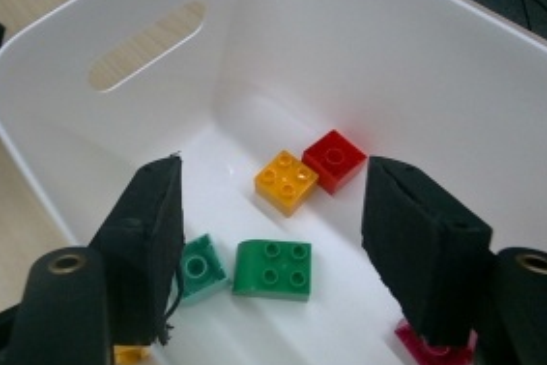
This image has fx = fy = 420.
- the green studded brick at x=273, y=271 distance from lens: 252 mm
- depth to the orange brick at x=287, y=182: 281 mm
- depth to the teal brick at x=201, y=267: 257 mm
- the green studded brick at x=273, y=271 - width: 46 mm
